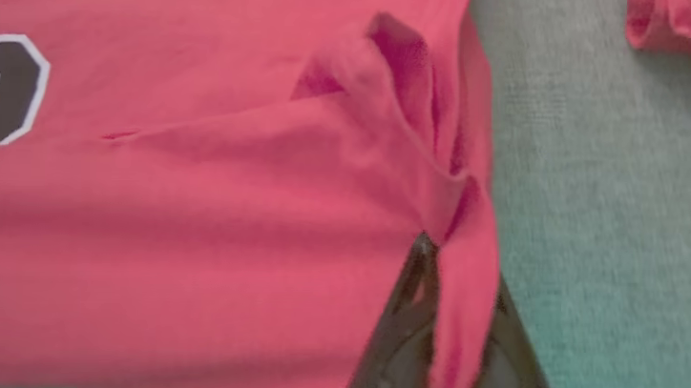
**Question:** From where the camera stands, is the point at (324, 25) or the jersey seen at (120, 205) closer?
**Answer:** The closer one is the jersey seen at (120, 205).

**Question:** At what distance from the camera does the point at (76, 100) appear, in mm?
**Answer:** The camera is 161 millimeters from the point at (76, 100).

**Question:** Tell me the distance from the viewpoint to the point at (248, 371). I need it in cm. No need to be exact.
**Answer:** Depth: 12 centimeters.

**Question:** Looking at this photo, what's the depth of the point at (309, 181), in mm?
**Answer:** 127 millimeters, roughly.

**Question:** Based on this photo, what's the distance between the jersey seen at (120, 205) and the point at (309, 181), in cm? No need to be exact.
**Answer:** About 5 centimeters.

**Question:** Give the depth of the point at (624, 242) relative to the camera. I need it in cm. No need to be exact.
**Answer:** 12 centimeters, roughly.

